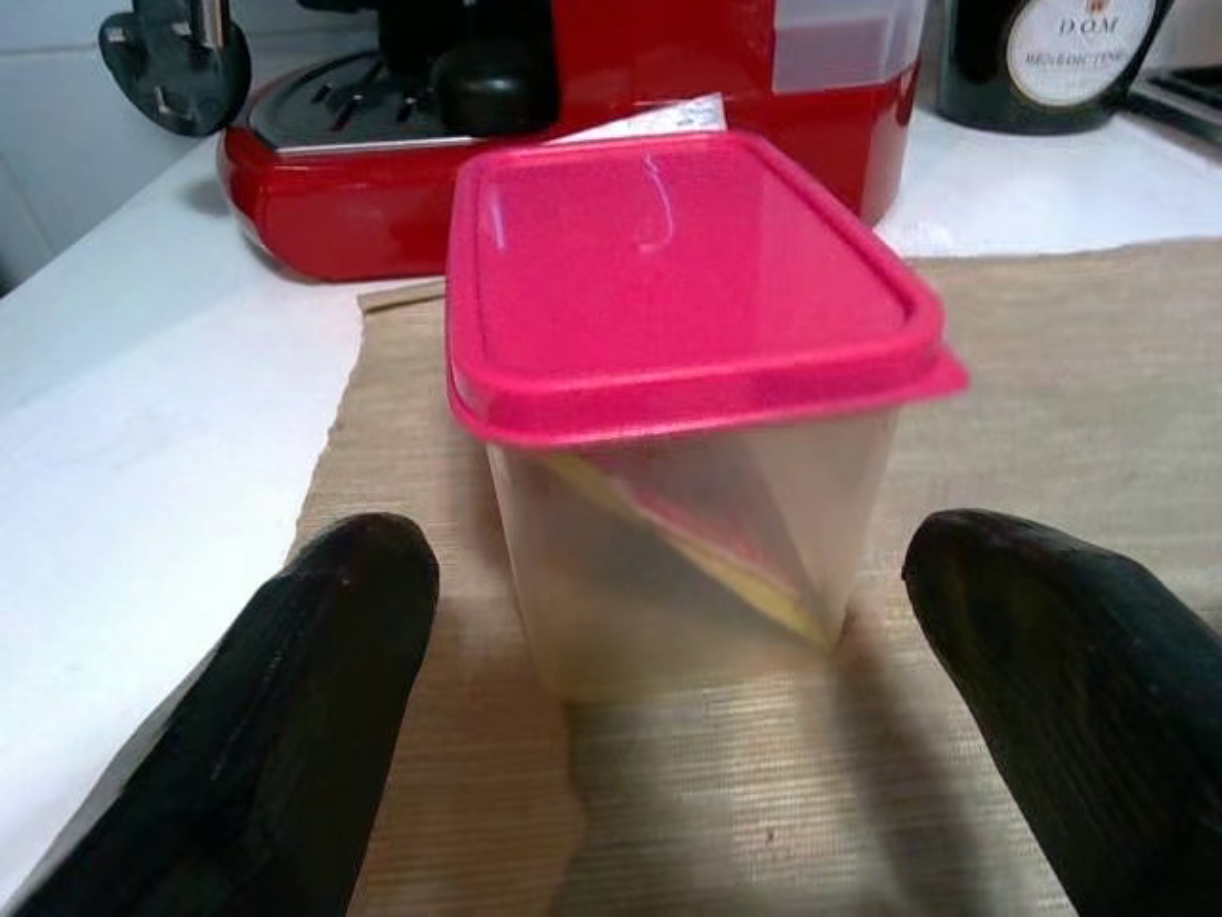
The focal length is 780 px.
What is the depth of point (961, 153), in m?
0.339
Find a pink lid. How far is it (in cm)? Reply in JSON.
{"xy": [659, 285], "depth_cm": 11.0}
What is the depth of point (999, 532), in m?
0.086
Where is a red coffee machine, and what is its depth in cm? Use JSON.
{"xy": [340, 157], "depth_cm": 25.2}
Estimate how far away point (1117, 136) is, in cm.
34.6
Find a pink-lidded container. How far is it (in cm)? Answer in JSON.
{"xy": [690, 352], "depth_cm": 9.4}
